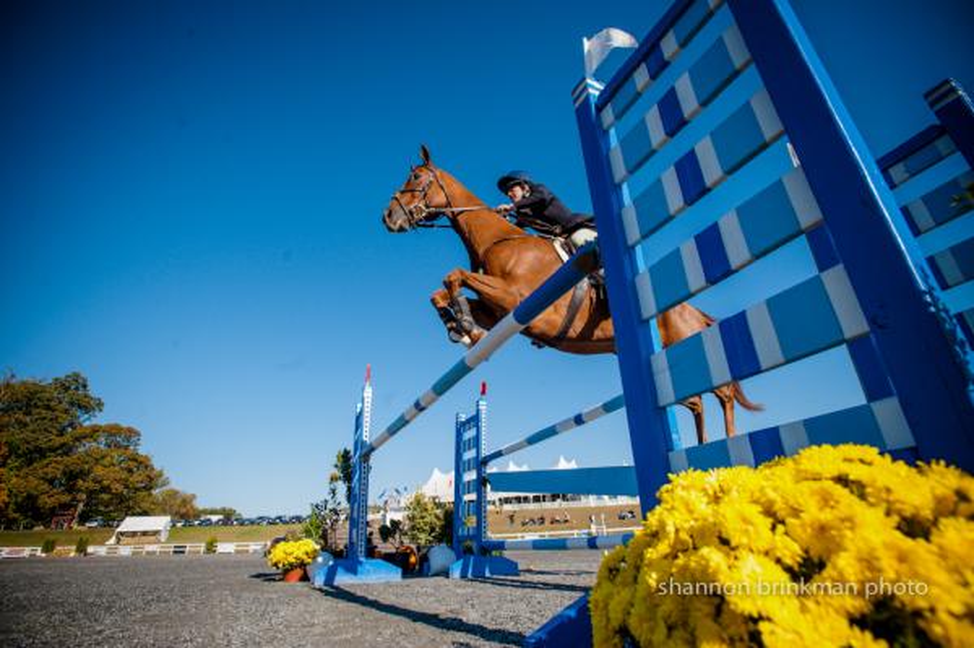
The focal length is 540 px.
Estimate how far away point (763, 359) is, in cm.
139.9
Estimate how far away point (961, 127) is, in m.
2.18
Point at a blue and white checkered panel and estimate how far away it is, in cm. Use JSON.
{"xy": [802, 436], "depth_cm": 135.0}
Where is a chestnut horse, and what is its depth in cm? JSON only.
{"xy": [520, 276], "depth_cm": 348.8}
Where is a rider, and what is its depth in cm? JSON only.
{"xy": [543, 210], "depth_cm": 398.2}
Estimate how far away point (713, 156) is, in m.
1.57
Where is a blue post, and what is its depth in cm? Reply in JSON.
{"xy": [625, 307], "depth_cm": 174.2}
